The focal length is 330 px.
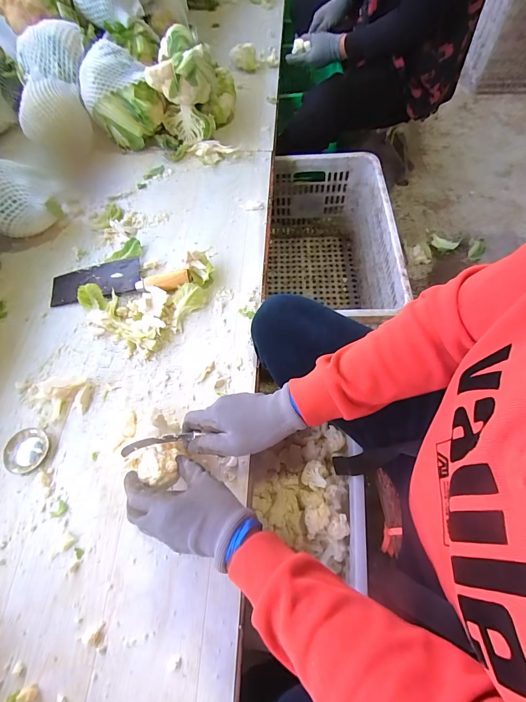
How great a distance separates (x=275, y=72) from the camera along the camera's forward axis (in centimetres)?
105.1

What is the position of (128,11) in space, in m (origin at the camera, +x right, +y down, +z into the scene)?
(-0.352, -0.888, 0.860)

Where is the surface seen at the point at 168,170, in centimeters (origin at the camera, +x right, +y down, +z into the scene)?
(-22.9, -43.5, 79.5)

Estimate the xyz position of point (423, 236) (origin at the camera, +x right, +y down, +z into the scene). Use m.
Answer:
(0.545, -0.389, 1.116)

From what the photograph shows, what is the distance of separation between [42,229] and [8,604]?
25.29 inches

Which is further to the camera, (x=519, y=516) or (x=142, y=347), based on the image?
(x=142, y=347)

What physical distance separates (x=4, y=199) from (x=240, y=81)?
0.78 meters

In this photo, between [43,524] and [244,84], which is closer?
[43,524]

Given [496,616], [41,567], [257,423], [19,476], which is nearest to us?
[496,616]

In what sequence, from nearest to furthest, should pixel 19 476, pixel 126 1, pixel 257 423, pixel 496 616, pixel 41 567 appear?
pixel 496 616 < pixel 257 423 < pixel 41 567 < pixel 19 476 < pixel 126 1

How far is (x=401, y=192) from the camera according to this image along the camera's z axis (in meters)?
1.21

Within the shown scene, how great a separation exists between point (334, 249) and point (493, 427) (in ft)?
3.18

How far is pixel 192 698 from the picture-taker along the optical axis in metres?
0.38

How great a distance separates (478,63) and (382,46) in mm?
963

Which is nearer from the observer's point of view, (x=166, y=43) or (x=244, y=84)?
(x=166, y=43)

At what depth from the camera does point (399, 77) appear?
2.983 ft

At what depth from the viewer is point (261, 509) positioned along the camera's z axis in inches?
24.68

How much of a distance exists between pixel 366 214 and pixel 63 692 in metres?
1.09

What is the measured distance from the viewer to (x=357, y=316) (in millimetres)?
652

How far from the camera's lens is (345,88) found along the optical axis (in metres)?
0.89

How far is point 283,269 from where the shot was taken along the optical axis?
1078 mm

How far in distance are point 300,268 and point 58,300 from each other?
70.3 cm

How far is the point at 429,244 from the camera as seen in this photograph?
3.514 feet
